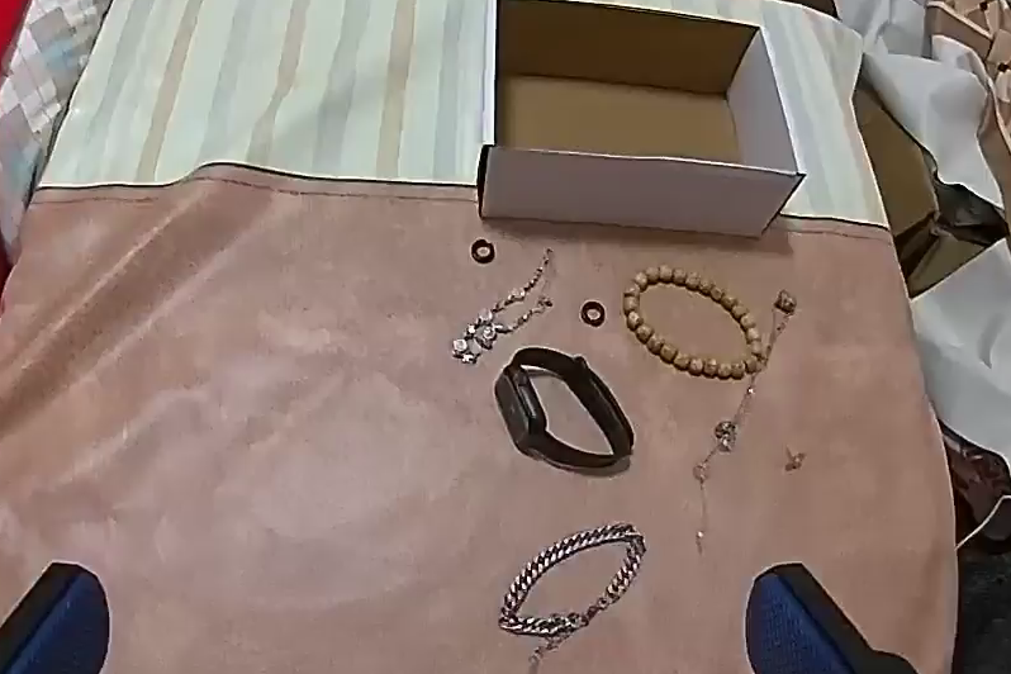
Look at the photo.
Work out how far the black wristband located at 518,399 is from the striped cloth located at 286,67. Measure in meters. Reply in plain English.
About 0.279 m apart.
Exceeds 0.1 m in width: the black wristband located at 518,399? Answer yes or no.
no
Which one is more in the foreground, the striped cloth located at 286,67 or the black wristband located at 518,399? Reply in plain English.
Pretty sure it's the black wristband.
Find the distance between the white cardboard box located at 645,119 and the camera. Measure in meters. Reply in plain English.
Somewhere near 0.488 m.
